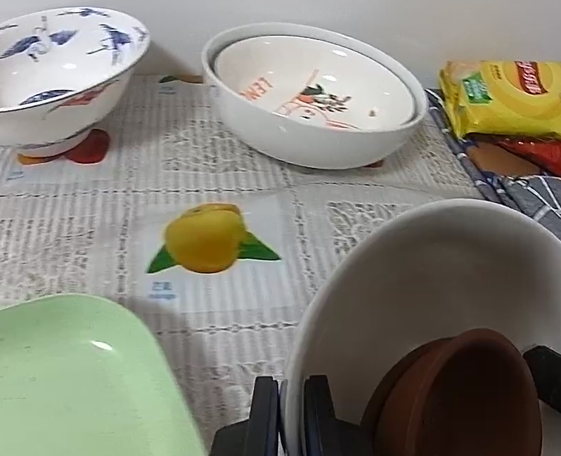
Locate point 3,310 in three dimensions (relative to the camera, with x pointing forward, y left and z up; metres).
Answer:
(0.184, 0.141, -0.038)

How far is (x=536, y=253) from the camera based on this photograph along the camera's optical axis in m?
0.132

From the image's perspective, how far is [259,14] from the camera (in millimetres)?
403

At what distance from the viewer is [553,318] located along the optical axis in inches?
5.27

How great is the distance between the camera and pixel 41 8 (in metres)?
0.336

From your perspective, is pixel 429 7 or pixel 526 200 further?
pixel 429 7

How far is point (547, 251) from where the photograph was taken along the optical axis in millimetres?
129

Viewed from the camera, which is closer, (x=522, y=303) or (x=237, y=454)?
(x=237, y=454)

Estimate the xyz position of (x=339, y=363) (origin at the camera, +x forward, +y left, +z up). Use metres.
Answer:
(0.117, -0.017, -0.038)

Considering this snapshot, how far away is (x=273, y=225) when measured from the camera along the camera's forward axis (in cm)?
30.0

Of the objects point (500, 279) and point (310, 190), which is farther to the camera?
point (310, 190)

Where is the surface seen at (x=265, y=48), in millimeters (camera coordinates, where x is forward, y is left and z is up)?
(398, 15, 177)

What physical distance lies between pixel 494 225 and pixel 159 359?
153mm

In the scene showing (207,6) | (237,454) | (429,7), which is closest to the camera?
(237,454)

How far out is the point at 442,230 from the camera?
133 millimetres

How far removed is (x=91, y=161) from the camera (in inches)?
12.60

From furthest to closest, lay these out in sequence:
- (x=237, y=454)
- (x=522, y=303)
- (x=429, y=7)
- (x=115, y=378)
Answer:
(x=429, y=7), (x=115, y=378), (x=522, y=303), (x=237, y=454)

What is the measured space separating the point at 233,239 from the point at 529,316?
193mm

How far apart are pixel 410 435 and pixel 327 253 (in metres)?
0.211

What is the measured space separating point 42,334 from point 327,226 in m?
0.203

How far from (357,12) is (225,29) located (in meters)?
0.140

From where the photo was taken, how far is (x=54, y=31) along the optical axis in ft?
1.118

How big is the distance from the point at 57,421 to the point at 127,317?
6.6 cm
